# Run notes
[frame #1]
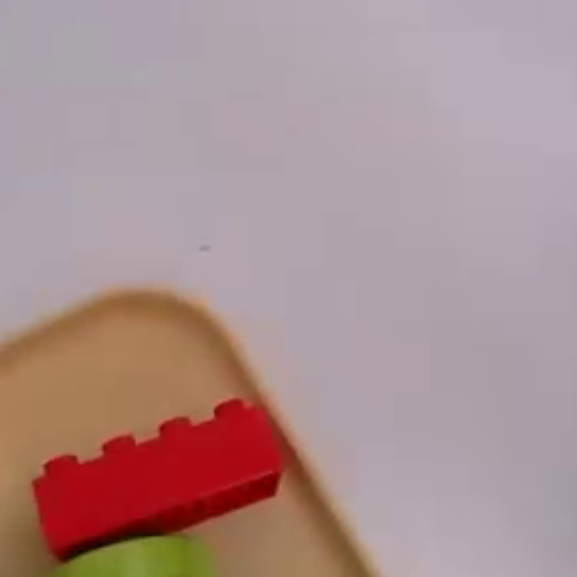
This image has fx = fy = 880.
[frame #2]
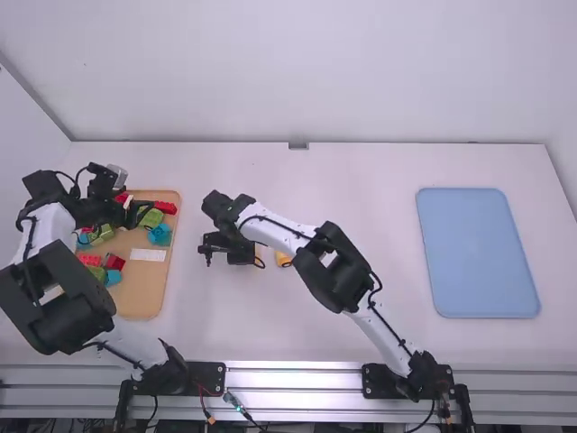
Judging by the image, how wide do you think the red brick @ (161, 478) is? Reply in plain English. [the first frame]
Somewhere near 0.026 metres.
